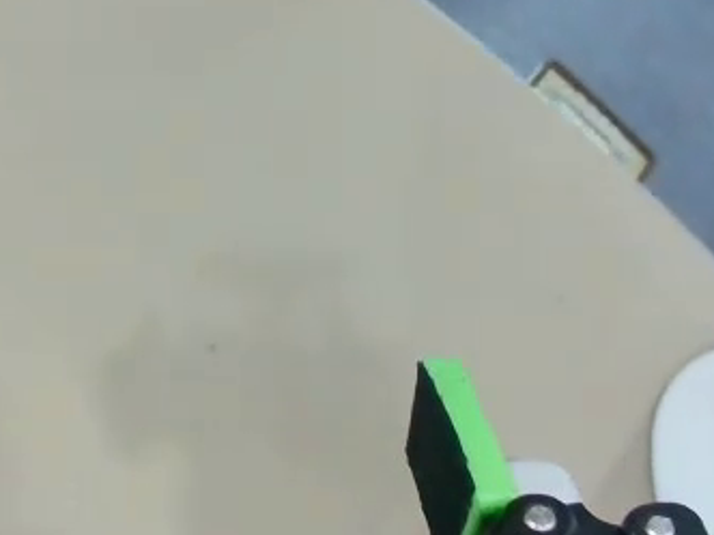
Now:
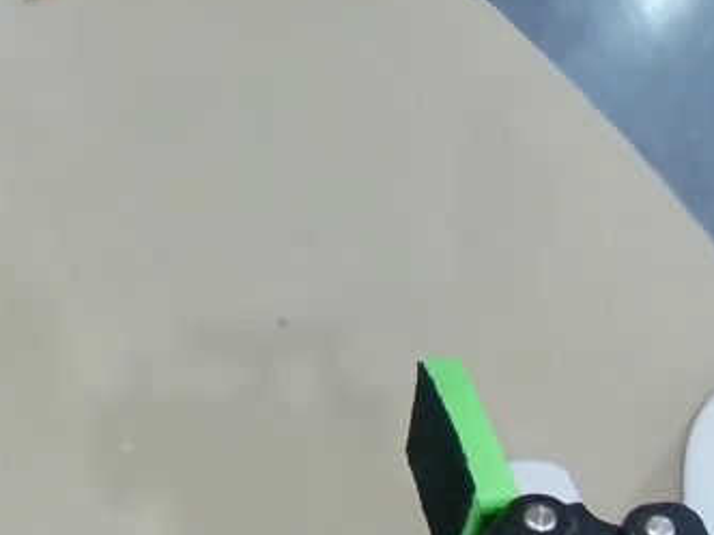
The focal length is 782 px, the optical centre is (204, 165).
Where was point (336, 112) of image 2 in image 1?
[249, 121]
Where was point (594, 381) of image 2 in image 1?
[547, 370]
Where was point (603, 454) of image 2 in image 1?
[563, 444]
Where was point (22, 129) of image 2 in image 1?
out of view
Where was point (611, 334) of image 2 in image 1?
[562, 319]
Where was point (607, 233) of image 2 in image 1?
[549, 214]
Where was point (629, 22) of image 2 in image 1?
out of view
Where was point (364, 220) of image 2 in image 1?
[288, 231]
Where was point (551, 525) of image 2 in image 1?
on the gripper
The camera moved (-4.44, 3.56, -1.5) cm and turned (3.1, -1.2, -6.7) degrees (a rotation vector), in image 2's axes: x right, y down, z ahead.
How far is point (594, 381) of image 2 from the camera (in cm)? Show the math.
Same point in image 1: (547, 370)
Lens distortion: too large to triangulate
Estimated depth ≈ 42.9 cm
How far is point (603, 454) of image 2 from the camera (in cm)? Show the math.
Same point in image 1: (563, 444)
Lens distortion: too large to triangulate
Estimated depth ≈ 41.5 cm
